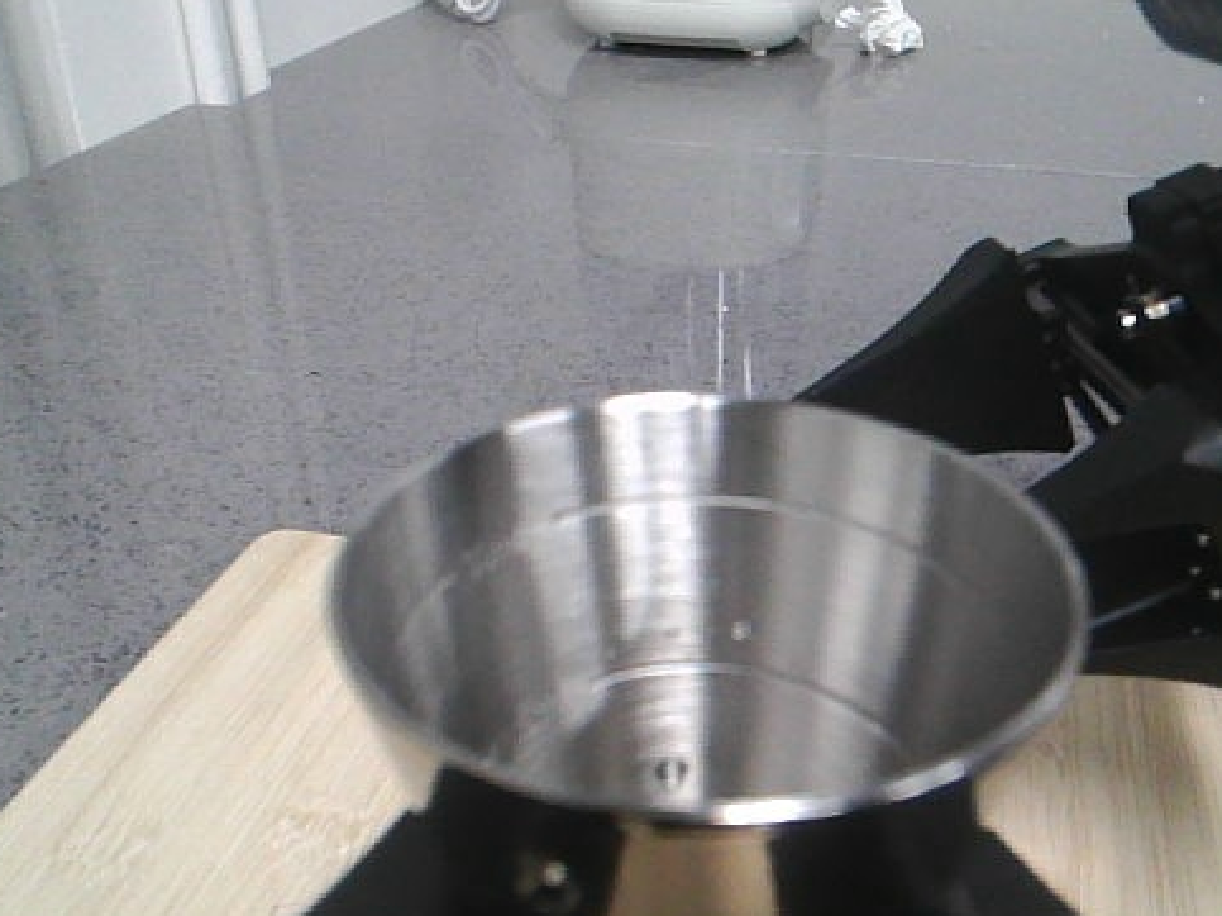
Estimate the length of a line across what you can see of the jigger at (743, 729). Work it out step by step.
Physical size ~ 4.9 cm
Endpoints: (446, 851), (1083, 591)
Size in pixels = sqrt((1083 - 446)**2 + (851 - 591)**2) = 688 px
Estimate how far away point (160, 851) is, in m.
0.255
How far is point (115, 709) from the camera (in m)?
0.293
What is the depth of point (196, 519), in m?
0.393
